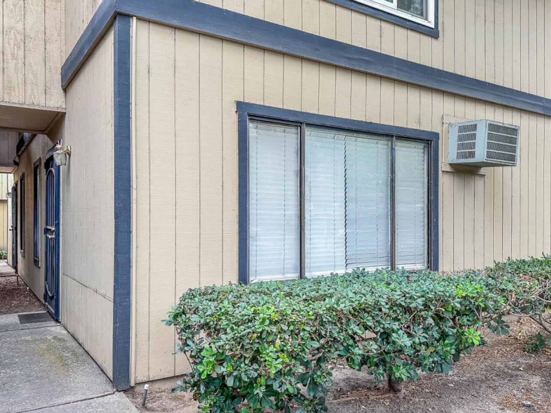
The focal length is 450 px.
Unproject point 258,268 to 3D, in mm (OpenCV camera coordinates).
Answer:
(-144, 517, 3679)

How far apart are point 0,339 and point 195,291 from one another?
8.17 ft

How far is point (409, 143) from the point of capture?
15.6 feet

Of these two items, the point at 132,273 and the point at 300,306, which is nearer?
the point at 300,306

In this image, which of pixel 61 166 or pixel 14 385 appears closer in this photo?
pixel 14 385

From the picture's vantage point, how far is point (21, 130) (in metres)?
5.58

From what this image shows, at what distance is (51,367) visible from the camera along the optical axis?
3.41 metres

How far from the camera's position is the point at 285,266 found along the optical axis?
12.5 feet

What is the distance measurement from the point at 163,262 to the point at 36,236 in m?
4.28

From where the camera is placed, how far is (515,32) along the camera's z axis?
5.75 m

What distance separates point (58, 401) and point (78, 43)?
2.95m

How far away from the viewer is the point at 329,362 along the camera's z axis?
7.65 feet

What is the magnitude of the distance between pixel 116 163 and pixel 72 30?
207 centimetres

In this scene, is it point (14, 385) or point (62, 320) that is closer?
point (14, 385)

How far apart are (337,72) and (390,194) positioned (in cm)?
131

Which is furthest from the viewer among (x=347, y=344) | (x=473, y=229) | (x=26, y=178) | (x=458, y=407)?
(x=26, y=178)

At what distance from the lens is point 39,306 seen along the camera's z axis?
5818 mm

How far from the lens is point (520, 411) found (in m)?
2.93

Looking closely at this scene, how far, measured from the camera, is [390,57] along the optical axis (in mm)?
4492

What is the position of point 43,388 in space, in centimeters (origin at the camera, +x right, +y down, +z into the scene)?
(-159, 125, 299)

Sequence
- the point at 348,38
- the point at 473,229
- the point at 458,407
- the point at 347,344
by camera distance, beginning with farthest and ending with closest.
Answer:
1. the point at 473,229
2. the point at 348,38
3. the point at 458,407
4. the point at 347,344

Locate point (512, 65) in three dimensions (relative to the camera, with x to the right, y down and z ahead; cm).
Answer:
(295, -175, 571)

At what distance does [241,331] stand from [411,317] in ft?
3.68
